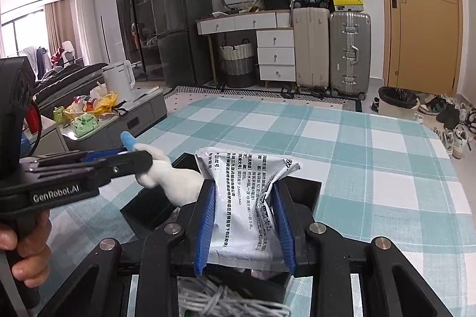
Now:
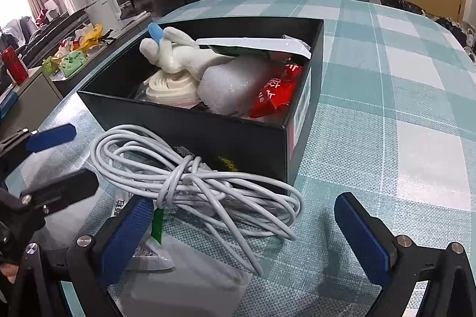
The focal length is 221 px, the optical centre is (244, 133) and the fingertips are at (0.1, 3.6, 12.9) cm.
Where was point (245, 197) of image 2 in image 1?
[256, 312]
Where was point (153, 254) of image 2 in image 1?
out of view
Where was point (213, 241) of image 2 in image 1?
out of view
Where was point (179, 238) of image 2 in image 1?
out of view
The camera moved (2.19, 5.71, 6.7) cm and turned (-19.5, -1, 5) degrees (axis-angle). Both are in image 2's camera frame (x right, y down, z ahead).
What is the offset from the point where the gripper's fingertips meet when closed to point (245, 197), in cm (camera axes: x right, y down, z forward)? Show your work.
Match in image 1: (256, 312)
Lens distortion: too large to triangulate
Estimated depth: about 9.9 cm
Right of the camera = (x - centre x) * depth / focal length = (245 - 244) * 9.9 / 221 = 0.0 cm
Down from the camera = (y - centre y) * depth / focal length = (197 - 133) * 9.9 / 221 = 2.9 cm
Offset = (right, down, depth) - fingertips = (0.0, 2.9, 9.9) - (0.1, 3.6, 12.9) = (-0.1, -0.7, -3.0) cm
Would closing now pinch that exact spot? maybe
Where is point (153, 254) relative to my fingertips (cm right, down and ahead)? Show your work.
Match in image 1: out of view, so can't triangulate
Estimated depth: about 11.0 cm
Right of the camera: about -5.5 cm
Down from the camera: about 7.3 cm
Offset = (right, down, depth) - fingertips = (-5.5, 7.3, 11.0) - (0.1, 3.6, 12.9) = (-5.6, 3.7, -1.9) cm
Would closing now pinch that exact spot? no
